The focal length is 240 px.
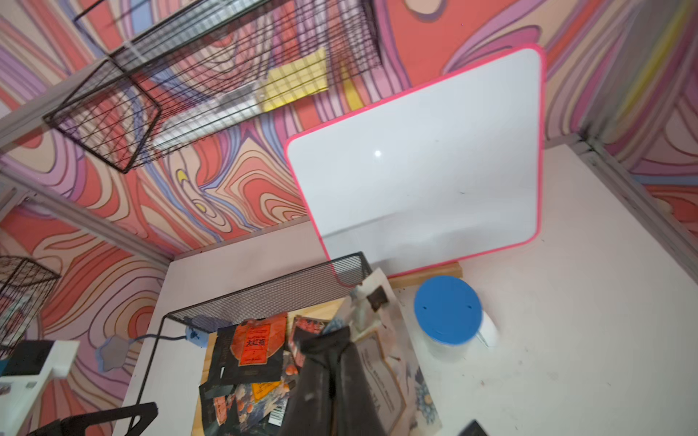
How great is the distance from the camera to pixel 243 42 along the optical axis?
383 millimetres

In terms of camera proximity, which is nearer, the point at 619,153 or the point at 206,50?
the point at 206,50

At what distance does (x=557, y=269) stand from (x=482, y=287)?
0.124 m

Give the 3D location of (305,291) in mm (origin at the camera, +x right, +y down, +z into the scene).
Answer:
(-48, 97, 343)

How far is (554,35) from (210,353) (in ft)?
2.386

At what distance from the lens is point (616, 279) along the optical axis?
38.6 cm

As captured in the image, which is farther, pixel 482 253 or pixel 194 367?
pixel 194 367

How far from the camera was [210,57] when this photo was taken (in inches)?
15.50

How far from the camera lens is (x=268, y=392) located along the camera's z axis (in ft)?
0.991

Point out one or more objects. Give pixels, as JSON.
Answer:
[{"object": "pale tea bag", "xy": [381, 359]}]

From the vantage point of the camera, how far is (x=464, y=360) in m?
0.398

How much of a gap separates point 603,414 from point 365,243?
1.234 feet

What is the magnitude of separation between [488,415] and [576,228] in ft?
1.119

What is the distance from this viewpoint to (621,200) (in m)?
0.453

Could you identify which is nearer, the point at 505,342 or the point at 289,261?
the point at 505,342

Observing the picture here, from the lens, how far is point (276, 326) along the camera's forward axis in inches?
13.82

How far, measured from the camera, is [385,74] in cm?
43.4

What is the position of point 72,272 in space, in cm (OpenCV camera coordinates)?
(-64.5, 12.3, 58.8)
